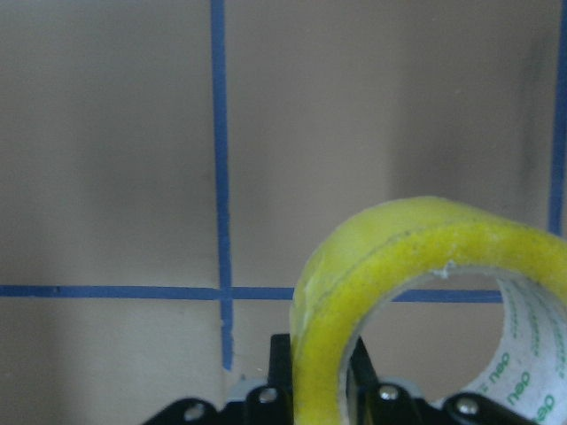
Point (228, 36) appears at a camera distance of 299 mm.
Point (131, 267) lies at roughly 328 mm from the camera.
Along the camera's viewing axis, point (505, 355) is 183 mm out.
